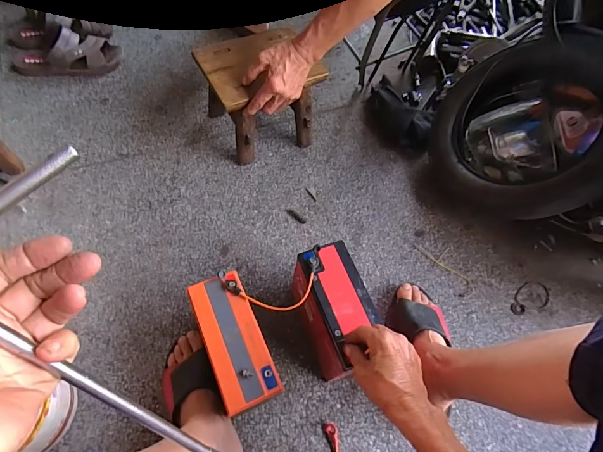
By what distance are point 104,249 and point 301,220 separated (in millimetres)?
407

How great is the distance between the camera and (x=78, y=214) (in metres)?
0.730

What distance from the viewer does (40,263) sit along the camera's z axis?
8.06 inches

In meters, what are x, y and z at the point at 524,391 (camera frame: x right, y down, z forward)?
(0.236, 0.175, 0.383)

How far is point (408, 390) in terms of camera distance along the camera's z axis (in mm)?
376

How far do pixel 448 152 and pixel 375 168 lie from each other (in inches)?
6.50

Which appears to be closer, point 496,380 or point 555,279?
point 496,380

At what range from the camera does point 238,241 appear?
0.736m

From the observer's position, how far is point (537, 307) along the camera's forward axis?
73.6cm

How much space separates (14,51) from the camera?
98.5 cm

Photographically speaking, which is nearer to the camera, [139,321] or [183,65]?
[139,321]

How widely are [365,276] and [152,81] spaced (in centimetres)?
78.7

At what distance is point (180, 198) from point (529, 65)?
92.8 centimetres

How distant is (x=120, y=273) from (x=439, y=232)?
67.4 cm

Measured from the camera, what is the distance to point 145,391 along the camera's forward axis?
0.577m

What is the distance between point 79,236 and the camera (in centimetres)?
70.3

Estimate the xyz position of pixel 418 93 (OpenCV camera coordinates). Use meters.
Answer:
(0.336, -0.381, 1.029)

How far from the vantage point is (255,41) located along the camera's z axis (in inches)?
30.21

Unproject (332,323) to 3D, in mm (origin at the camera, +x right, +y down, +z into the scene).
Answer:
(43, 137, 498)

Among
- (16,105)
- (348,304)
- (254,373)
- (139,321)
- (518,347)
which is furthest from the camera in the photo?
(16,105)

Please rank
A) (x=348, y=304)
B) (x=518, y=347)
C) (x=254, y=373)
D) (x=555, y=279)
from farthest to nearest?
(x=555, y=279) > (x=348, y=304) > (x=254, y=373) > (x=518, y=347)

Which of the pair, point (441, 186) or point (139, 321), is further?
point (441, 186)

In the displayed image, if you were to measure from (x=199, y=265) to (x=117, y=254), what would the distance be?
166 millimetres
